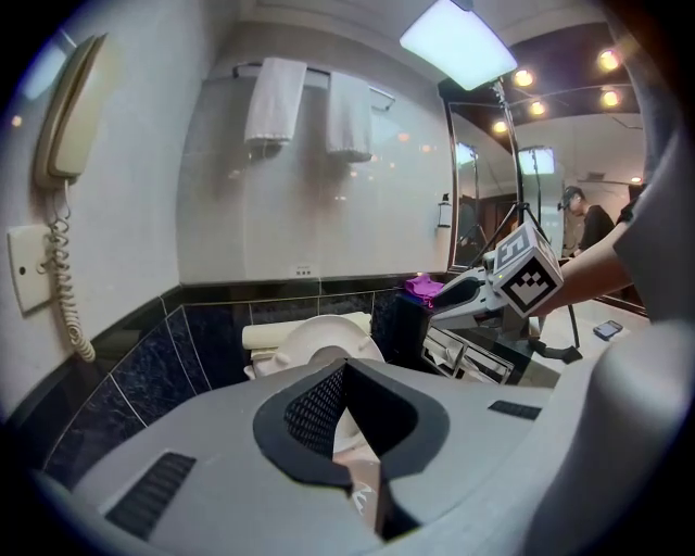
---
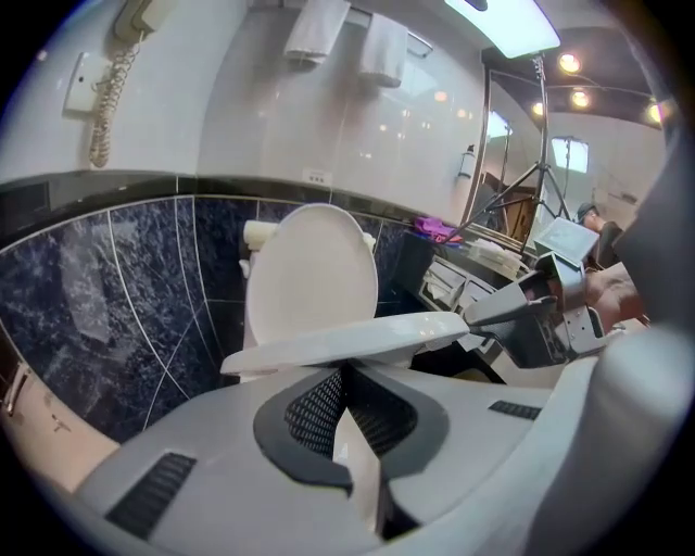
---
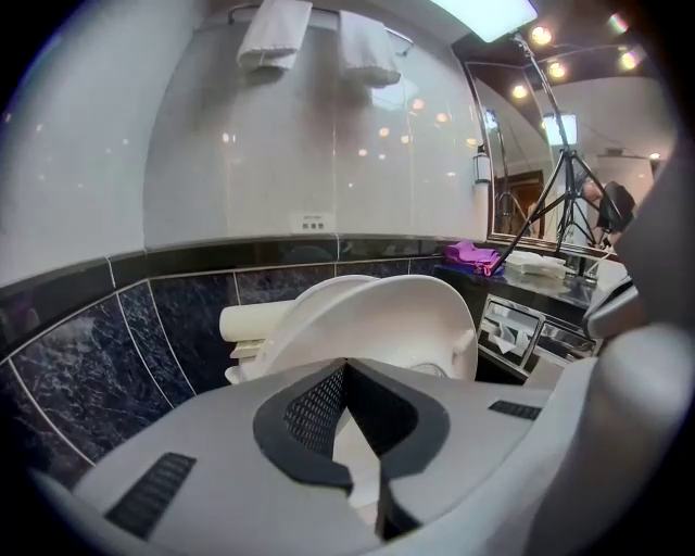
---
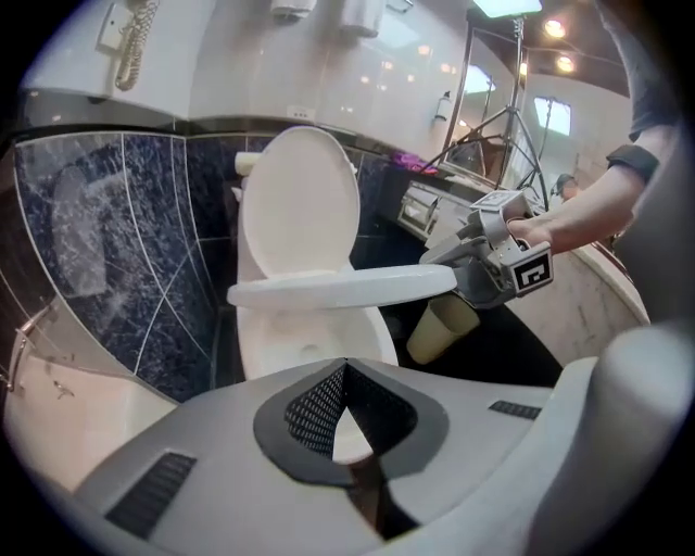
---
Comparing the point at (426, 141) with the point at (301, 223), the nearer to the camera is the point at (301, 223).
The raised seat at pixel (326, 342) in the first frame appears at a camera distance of 37.3 cm.
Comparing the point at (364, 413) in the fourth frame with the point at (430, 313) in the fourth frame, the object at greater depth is the point at (430, 313) in the fourth frame.
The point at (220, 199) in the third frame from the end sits 43.3 cm from the camera.
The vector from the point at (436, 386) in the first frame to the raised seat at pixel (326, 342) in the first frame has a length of 33.9 cm.
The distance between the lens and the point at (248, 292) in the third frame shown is 33.8 cm.
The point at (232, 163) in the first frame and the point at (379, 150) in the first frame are 52.3 cm apart.
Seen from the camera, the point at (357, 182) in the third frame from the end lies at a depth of 54.0 cm.
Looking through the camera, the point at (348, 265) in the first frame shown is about 59.2 cm away.
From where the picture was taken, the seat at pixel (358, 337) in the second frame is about 9.2 cm away.
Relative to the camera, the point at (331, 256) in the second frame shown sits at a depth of 42.0 cm.
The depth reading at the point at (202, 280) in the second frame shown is 52.3 cm.
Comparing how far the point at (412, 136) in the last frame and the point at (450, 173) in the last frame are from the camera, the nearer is the point at (412, 136) in the last frame.
